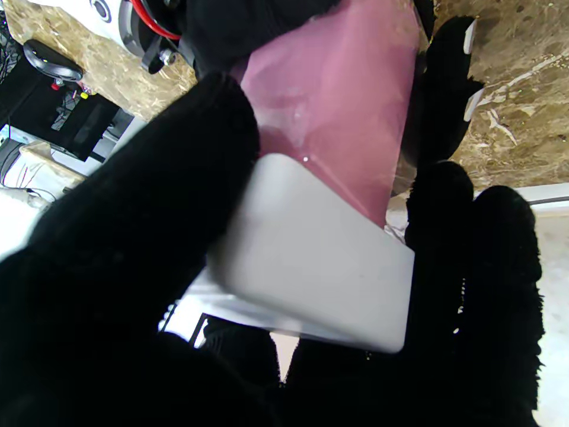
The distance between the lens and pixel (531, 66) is 11.8 inches.
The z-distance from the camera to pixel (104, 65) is 24.6 inches.
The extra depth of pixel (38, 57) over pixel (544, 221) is 8.5 inches.
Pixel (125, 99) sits 28.3 inches from the camera.
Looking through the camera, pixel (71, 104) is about 91.2 inches away.
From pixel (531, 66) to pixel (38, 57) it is 31.4 inches.
